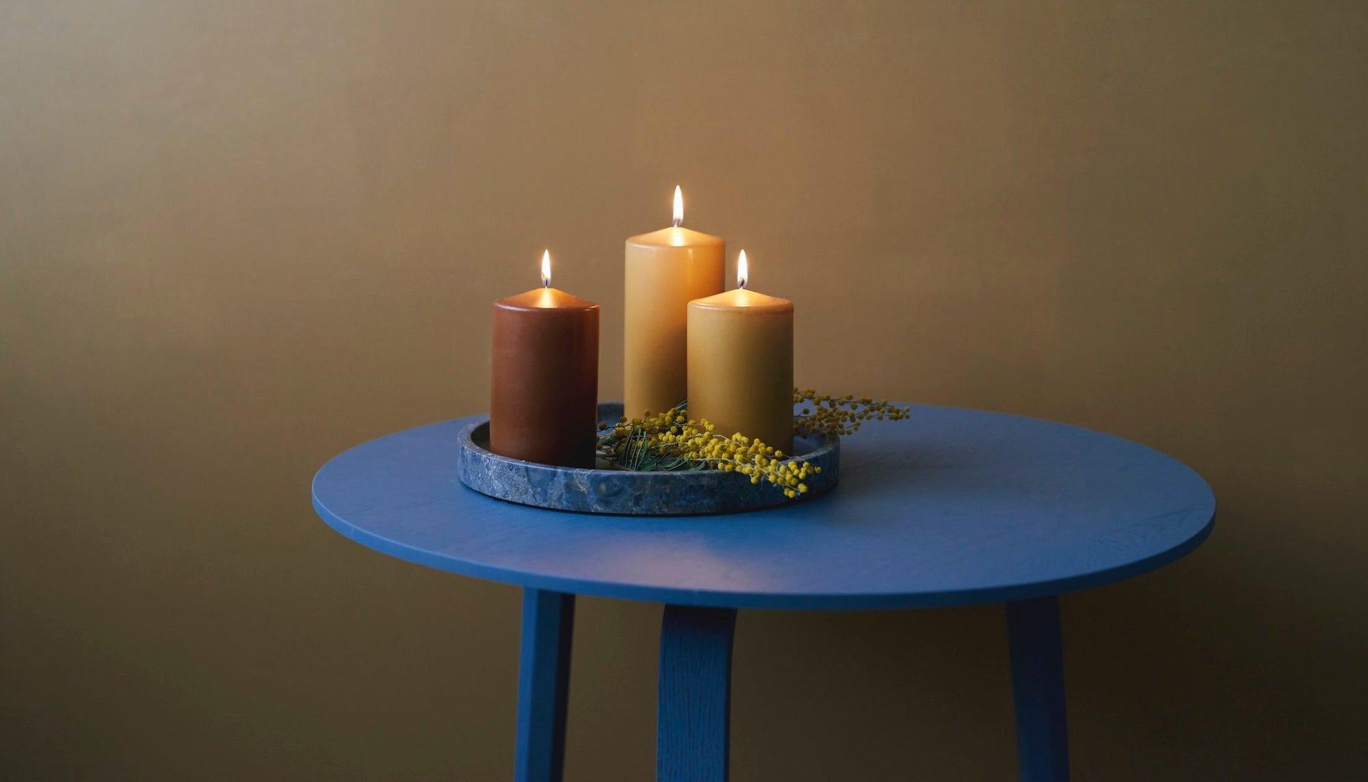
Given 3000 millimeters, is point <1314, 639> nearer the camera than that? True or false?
true
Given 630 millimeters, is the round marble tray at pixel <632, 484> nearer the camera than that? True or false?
false
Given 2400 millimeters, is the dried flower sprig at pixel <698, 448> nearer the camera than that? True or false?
true
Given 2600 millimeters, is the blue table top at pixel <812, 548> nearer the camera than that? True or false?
true
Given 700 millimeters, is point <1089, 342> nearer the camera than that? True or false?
false
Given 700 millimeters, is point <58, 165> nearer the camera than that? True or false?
false
